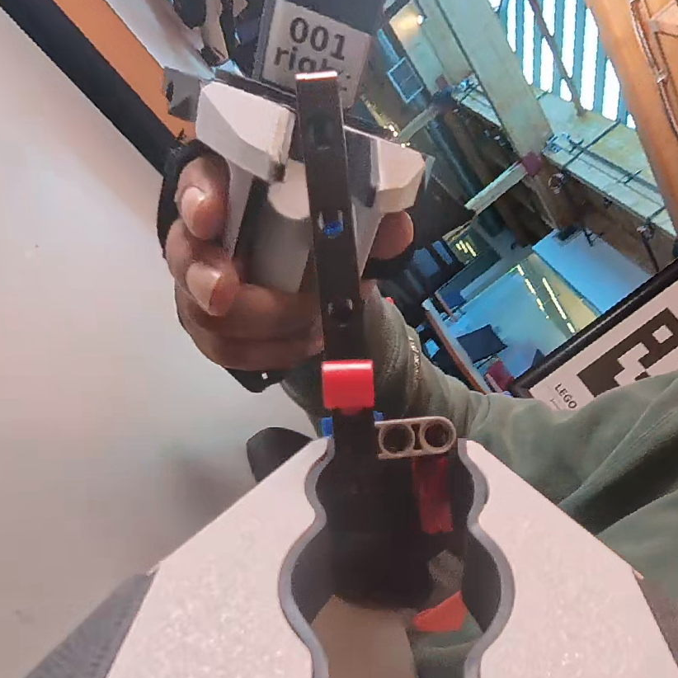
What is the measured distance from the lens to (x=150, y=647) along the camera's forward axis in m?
0.078

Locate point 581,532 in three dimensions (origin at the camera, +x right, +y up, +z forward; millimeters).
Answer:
(38, -31, 96)

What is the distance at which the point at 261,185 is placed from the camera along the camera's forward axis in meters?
0.283

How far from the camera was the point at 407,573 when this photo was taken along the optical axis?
1.299 ft

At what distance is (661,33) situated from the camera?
5.250 metres

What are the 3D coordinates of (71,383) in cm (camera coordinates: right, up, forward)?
(-11.3, -2.6, 30.1)

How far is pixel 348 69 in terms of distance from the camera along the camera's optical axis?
0.322 m

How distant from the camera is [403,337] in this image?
0.443 m

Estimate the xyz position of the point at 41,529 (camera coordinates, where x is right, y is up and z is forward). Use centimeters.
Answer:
(-9.7, -6.6, 21.9)

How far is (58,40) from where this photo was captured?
665 millimetres

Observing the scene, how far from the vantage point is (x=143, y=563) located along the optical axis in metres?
0.245

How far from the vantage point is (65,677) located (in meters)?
0.074
